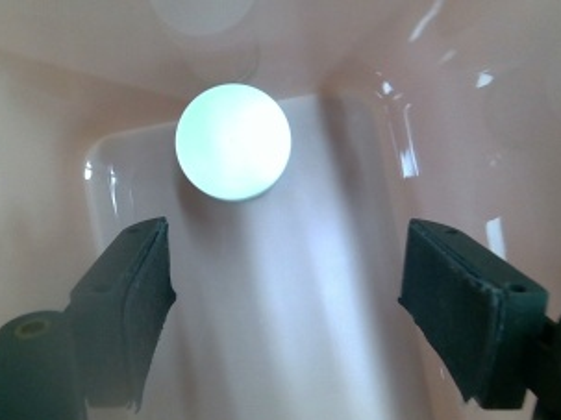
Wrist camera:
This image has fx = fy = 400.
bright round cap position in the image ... column 232, row 141
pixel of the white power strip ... not in the image
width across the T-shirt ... not in frame
